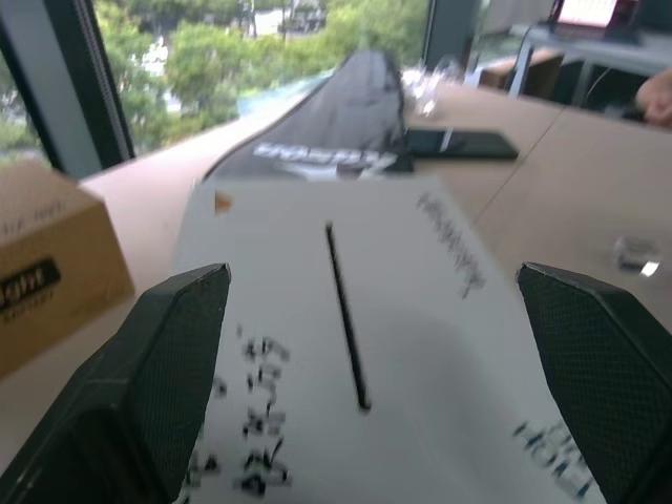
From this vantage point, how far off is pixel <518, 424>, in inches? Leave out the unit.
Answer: 4
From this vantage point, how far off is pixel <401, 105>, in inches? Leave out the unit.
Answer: 20
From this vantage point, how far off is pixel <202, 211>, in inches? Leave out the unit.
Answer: 7
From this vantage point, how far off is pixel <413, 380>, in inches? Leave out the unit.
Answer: 4
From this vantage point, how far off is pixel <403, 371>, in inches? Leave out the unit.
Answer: 5
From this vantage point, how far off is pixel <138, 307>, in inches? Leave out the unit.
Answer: 3
